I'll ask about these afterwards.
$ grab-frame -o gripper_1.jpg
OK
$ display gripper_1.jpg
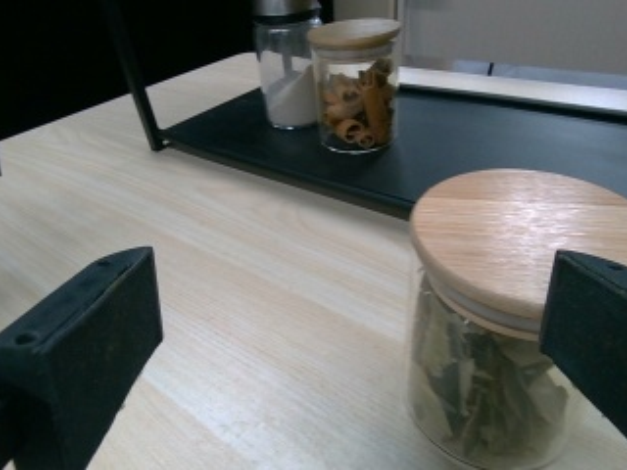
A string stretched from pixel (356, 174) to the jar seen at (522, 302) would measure 0.212 meters.
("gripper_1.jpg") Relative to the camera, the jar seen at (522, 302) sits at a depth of 0.098 meters.
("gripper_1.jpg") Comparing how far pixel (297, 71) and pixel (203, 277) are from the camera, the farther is pixel (297, 71).
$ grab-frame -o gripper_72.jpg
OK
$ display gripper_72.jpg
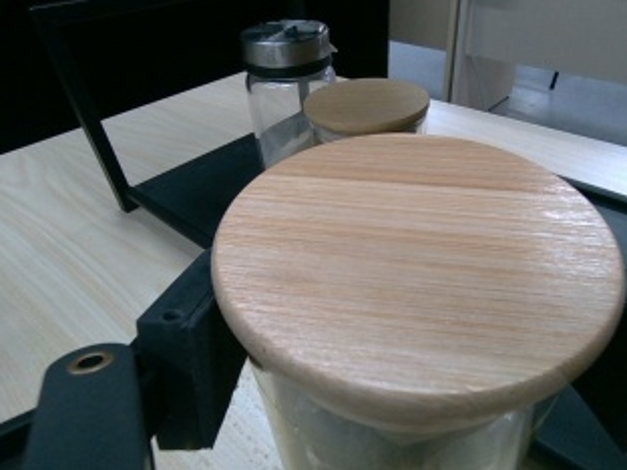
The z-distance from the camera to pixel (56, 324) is 0.254 meters.
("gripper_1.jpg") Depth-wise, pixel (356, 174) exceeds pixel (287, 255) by 0.048 meters.
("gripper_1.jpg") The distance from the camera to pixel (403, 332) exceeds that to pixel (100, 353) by 0.134 meters.
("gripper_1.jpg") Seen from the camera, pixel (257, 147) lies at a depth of 0.354 meters.
